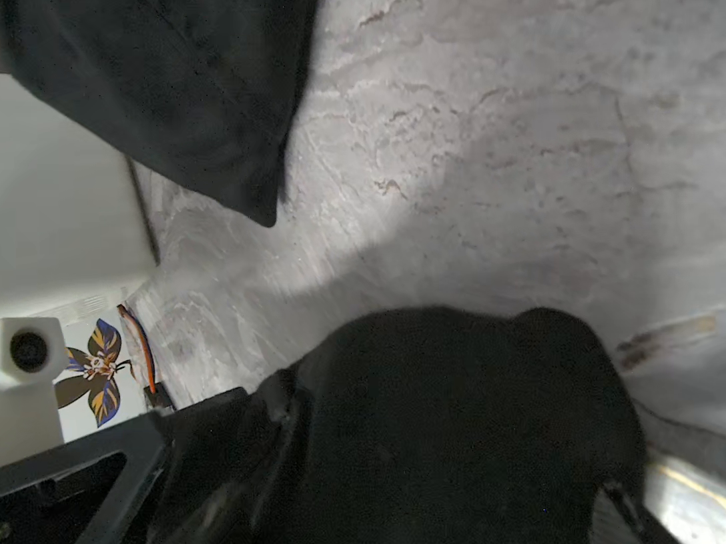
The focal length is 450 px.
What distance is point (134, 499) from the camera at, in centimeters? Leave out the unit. 16.6
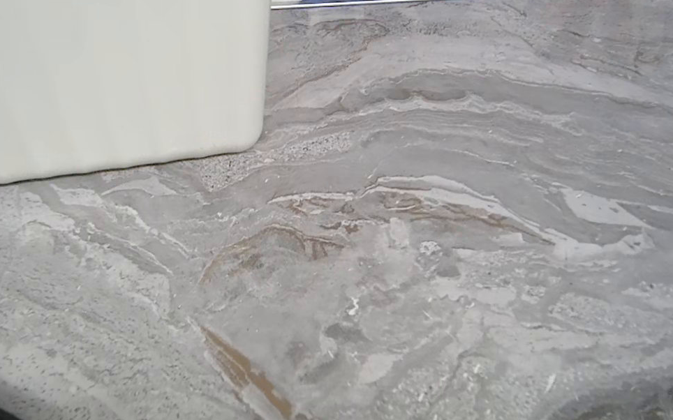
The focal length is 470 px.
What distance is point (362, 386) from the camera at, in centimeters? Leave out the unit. 17.3
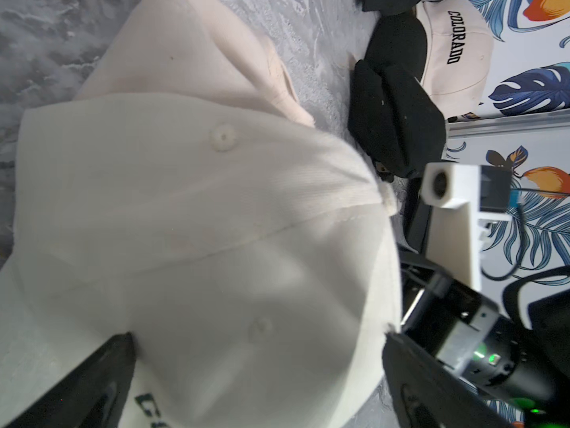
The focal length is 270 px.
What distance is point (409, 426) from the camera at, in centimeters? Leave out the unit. 9.2
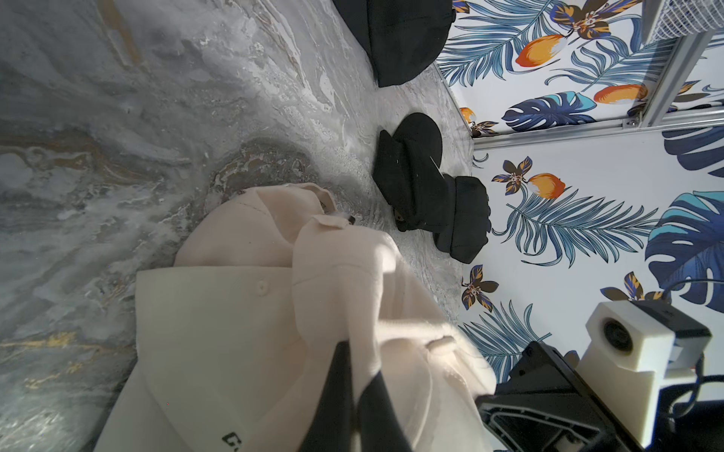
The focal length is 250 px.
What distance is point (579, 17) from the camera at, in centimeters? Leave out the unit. 44.9
